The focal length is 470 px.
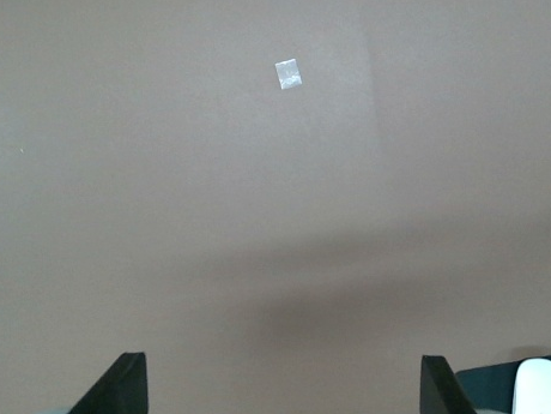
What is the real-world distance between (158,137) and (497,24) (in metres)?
0.405

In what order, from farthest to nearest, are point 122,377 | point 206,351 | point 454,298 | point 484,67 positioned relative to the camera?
point 206,351 → point 454,298 → point 484,67 → point 122,377

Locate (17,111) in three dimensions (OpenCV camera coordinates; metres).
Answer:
(-0.299, -0.112, 0.559)

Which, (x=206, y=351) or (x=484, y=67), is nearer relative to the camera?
(x=484, y=67)

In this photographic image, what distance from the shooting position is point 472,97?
1.653 ft

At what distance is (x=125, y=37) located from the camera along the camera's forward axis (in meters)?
0.535

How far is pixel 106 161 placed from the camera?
55.6 cm

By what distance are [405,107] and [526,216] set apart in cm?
18.9

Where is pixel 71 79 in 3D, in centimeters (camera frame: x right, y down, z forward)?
(-23.4, -14.7, 54.8)

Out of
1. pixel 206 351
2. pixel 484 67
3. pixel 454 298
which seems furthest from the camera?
pixel 206 351

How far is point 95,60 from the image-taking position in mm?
542

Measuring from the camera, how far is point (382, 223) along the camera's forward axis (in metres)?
0.532

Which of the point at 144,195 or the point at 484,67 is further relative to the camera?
the point at 144,195

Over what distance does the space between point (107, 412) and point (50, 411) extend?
564 millimetres

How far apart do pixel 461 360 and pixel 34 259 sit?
52.5 centimetres

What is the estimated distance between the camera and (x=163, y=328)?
1.885 ft

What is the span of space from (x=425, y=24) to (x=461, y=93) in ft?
0.284

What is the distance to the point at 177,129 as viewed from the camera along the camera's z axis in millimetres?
542

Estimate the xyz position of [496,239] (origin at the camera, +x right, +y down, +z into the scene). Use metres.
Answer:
(0.257, 0.038, 0.521)

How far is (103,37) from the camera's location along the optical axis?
0.538 meters

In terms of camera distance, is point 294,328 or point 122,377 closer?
point 122,377

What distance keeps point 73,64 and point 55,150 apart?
0.102 metres

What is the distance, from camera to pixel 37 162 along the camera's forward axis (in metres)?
0.565
